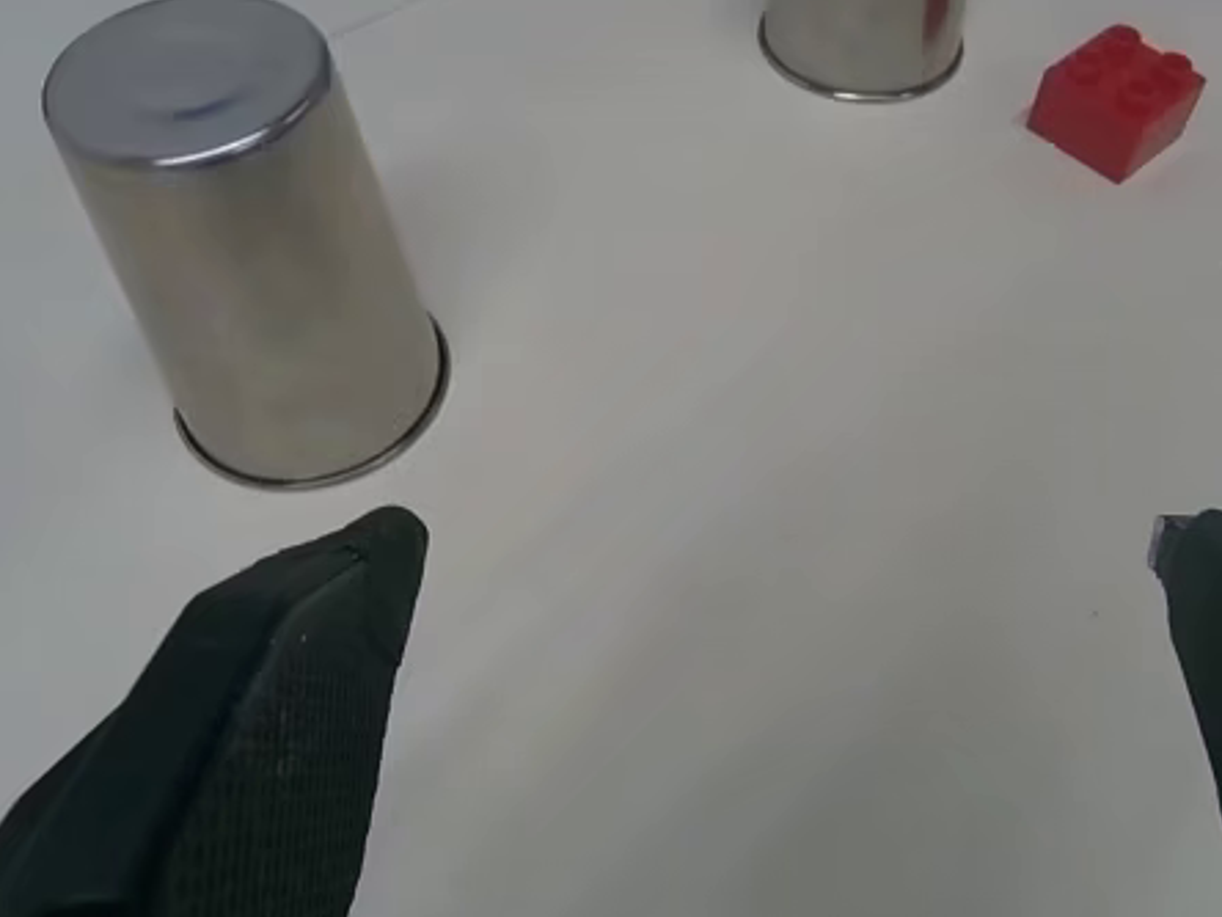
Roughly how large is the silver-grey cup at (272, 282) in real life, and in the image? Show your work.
Physical size ≈ 9.9 cm
Edges: (153, 5), (354, 473)
Size in the image = √((354 − 153)² + (473 − 5)²) = 509 px
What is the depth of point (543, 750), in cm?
19.7
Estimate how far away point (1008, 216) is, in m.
0.281
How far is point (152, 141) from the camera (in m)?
0.178
